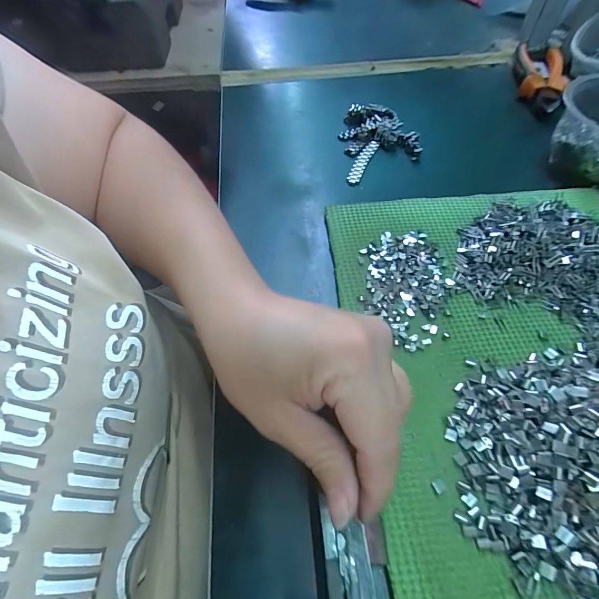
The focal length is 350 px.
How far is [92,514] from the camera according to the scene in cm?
13.7

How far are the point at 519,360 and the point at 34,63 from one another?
37.4 centimetres

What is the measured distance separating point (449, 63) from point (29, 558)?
635 mm

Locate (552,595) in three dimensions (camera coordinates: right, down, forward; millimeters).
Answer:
(125, 146, 170)

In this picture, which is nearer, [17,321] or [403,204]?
[17,321]

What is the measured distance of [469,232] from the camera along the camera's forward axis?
29.2cm

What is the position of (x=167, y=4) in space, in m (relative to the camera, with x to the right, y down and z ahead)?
(-0.216, -0.482, 0.564)

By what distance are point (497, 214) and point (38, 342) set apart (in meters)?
0.328

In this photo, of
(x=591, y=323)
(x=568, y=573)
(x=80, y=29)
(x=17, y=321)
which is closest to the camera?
(x=17, y=321)

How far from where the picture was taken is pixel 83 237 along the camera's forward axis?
0.597 feet

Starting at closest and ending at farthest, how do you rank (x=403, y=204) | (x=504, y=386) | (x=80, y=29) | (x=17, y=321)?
1. (x=17, y=321)
2. (x=504, y=386)
3. (x=403, y=204)
4. (x=80, y=29)

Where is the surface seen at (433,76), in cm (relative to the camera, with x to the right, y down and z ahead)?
(18.8, -31.2, 48.4)

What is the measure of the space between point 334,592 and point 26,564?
0.123m

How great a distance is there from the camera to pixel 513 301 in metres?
0.260

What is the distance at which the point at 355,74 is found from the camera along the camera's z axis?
1.558 feet

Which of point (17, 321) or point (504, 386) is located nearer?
point (17, 321)

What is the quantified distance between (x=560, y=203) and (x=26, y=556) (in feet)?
1.376

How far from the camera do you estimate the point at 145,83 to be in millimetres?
528

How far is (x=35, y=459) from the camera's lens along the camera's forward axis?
0.128 meters

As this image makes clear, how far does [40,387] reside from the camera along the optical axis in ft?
0.440

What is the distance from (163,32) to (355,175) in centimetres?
45.8

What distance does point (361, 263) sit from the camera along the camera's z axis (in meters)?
0.279

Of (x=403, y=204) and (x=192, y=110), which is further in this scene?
(x=192, y=110)
